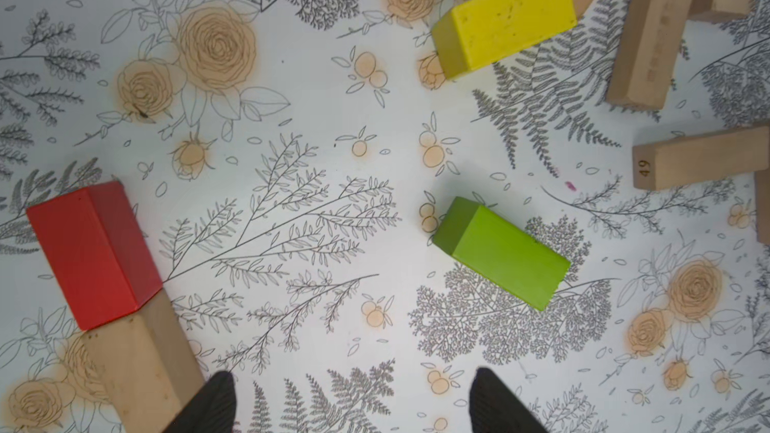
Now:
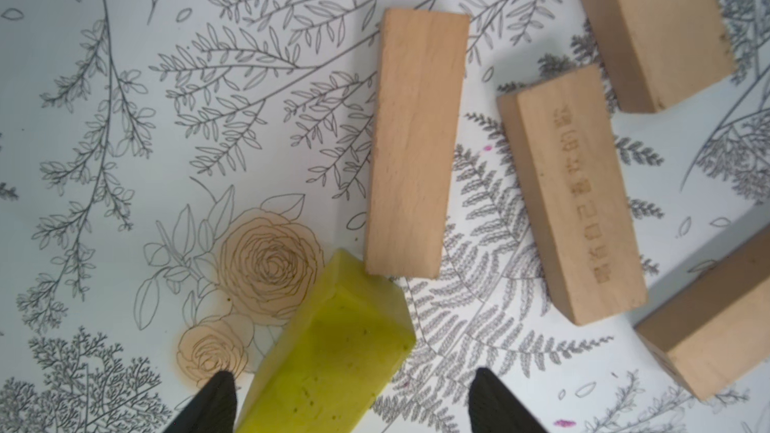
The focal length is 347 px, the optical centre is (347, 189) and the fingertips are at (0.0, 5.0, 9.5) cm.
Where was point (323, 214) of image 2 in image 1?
out of view
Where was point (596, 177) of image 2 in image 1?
[673, 20]
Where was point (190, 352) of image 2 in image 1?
out of view
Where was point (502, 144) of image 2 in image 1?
out of view
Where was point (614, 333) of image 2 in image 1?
[623, 143]
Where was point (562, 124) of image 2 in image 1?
out of view
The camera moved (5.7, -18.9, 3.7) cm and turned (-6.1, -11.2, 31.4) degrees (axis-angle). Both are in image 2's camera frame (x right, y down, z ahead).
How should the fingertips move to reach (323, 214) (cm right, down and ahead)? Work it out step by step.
Same point in image 1: out of view, so can't triangulate
Depth: about 12.2 cm
Right of the camera = (x - centre x) * depth / focal length = (323 - 347) * 12.2 / 347 = -0.8 cm
Down from the camera = (y - centre y) * depth / focal length = (214 - 189) * 12.2 / 347 = 0.9 cm
Offset = (right, down, depth) - fingertips = (-0.8, 0.9, 12.2) - (0.0, 5.0, 9.5) = (-0.8, -4.1, 2.7) cm
Is that point where the fingertips would close? no
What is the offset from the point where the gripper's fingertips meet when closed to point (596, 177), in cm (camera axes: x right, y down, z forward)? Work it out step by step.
Same point in image 1: (673, 20)
Lens distortion: small
Corrected for the turn = (673, 20) rotated by (6.1, 11.2, -31.4) degrees = (663, -291)
Disparity in y = -291 - 177 = -468 px
Pixels from centre = -291 - 189 = -480 px
Depth = (focal length * move down - pixels from centre * move ahead) / disparity = (347 * (-18.9) - (-480) * 3.7) / (-468) = (-6558.3 - (-1776)) / (-468) = -4782.3 / (-468) = 10.2 cm
Right of the camera = (x - centre x) * depth / focal length = (596 - 347) * 10.2 / 347 = 7.3 cm
Down from the camera = (y - centre y) * depth / focal length = (177 - 189) * 10.2 / 347 = -0.4 cm
Offset = (right, down, depth) - fingertips = (7.3, -0.4, 10.2) - (0.0, 5.0, 9.5) = (7.3, -5.4, 0.7) cm
Is that point where the fingertips would close? no
